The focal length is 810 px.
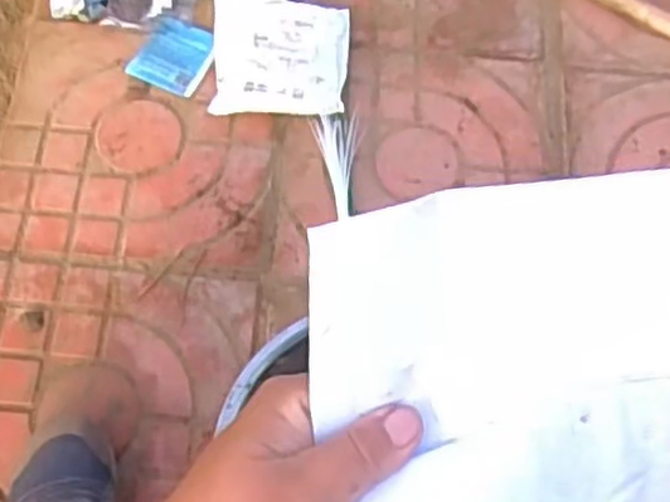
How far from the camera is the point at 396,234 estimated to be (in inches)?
11.77

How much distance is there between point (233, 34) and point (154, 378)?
0.39 metres

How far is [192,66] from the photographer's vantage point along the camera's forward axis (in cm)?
90.8

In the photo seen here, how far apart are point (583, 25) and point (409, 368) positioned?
750 millimetres

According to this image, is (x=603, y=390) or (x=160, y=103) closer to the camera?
(x=603, y=390)

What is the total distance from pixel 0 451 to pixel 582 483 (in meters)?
0.59

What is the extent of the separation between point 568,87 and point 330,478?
0.73 meters

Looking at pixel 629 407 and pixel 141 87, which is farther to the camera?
pixel 141 87

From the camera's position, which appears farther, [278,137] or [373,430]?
[278,137]

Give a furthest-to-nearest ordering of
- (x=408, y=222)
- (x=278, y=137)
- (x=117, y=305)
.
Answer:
(x=278, y=137) → (x=117, y=305) → (x=408, y=222)

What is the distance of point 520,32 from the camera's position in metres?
0.95

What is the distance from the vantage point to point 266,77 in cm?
87.8

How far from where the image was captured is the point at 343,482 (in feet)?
0.99

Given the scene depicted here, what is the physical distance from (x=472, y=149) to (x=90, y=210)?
41.4 centimetres

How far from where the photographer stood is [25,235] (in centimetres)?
82.5

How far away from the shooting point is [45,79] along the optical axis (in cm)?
90.4

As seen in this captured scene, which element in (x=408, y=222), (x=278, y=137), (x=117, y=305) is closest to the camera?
(x=408, y=222)

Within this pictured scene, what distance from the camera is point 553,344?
32.4 centimetres

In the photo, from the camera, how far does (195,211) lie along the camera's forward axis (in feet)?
2.78

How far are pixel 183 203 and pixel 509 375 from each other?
0.58m

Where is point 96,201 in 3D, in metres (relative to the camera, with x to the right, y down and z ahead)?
(-0.249, -0.051, 0.845)

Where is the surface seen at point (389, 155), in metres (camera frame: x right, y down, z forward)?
(0.059, -0.104, 0.882)

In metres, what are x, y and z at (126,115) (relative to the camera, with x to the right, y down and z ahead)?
(-0.228, -0.149, 0.886)
